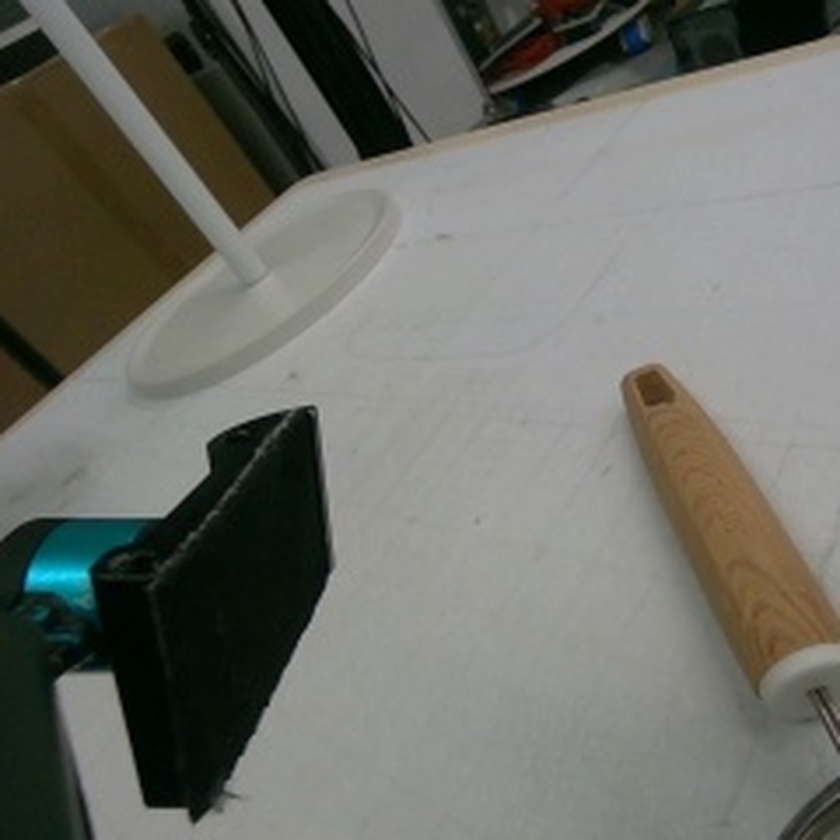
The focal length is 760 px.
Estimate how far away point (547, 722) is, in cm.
17.8
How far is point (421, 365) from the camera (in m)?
0.333
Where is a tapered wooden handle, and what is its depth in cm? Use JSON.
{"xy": [771, 610], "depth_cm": 15.1}
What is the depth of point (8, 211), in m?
1.725
